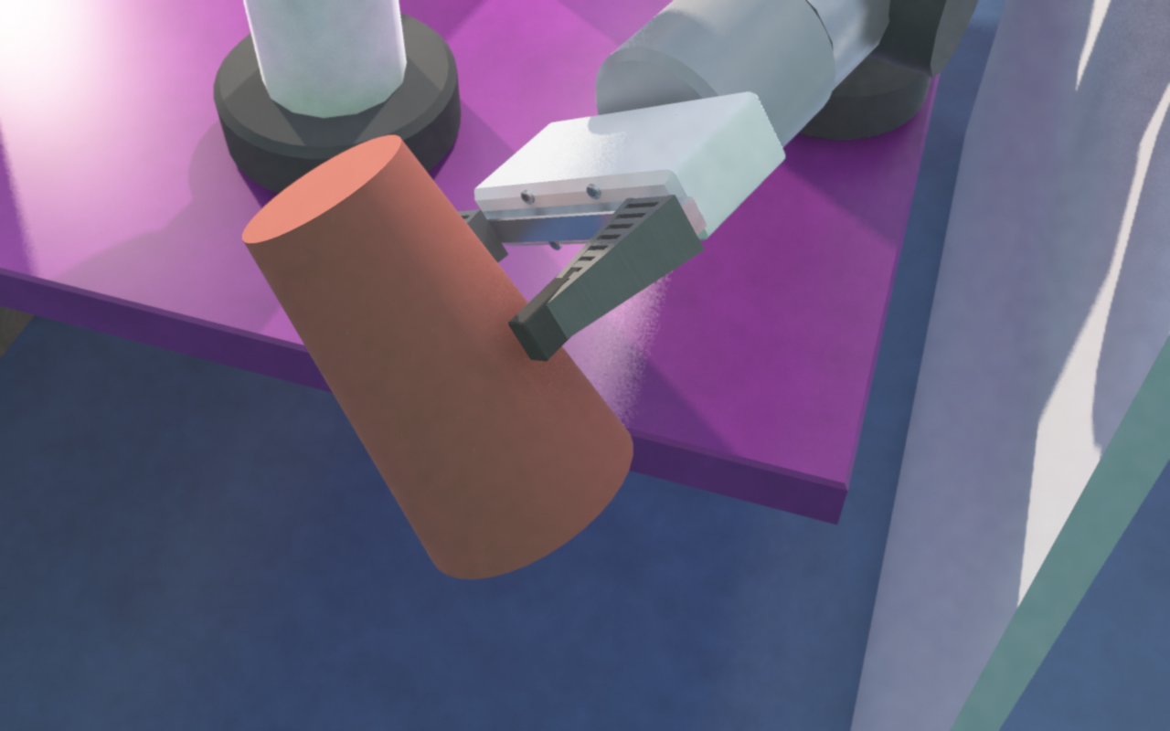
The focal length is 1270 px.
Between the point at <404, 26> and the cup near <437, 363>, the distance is 0.356 m.
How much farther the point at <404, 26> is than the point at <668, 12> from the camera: 0.229 m.
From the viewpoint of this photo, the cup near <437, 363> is 0.340 m away.
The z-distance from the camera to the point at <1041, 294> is 0.670 m.
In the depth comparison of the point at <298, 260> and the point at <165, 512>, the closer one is the point at <298, 260>.
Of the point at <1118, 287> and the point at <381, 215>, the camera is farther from the point at <1118, 287>.
